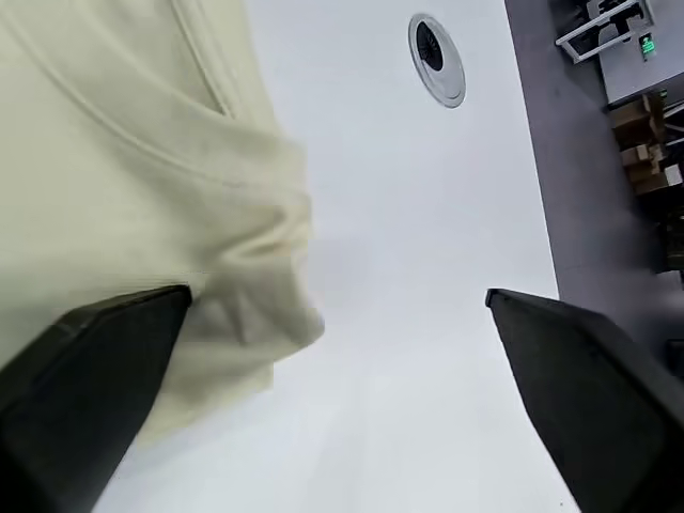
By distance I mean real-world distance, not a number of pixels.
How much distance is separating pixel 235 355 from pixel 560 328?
0.283 ft

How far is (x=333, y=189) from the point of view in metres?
0.141

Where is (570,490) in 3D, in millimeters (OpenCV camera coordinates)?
(47, 44, 66)

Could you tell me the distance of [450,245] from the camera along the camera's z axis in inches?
7.83

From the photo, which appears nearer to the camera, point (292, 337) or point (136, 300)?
point (136, 300)

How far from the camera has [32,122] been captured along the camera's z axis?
0.255ft

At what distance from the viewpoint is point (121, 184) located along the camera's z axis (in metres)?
0.088

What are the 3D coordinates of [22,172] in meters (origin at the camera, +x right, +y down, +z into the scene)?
(-0.075, -0.024, 0.075)

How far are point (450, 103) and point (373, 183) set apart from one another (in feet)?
0.350

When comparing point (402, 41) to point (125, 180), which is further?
point (402, 41)

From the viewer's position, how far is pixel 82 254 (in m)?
0.081

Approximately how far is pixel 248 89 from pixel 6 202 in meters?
0.076

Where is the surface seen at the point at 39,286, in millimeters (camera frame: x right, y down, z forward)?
(-71, 3, 76)

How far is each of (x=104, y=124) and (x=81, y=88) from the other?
1.0cm

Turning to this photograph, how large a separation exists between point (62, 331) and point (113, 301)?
14 mm

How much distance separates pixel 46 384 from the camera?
4.8 centimetres

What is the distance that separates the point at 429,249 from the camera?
0.185m

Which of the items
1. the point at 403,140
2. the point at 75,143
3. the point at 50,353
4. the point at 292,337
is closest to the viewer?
the point at 50,353

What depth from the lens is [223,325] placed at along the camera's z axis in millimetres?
99

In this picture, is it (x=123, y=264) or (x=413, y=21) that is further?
(x=413, y=21)

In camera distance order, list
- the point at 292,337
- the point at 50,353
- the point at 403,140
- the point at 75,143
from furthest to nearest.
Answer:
the point at 403,140 > the point at 292,337 > the point at 75,143 > the point at 50,353

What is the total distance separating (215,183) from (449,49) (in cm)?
21.6

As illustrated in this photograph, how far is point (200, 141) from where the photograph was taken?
3.89 inches
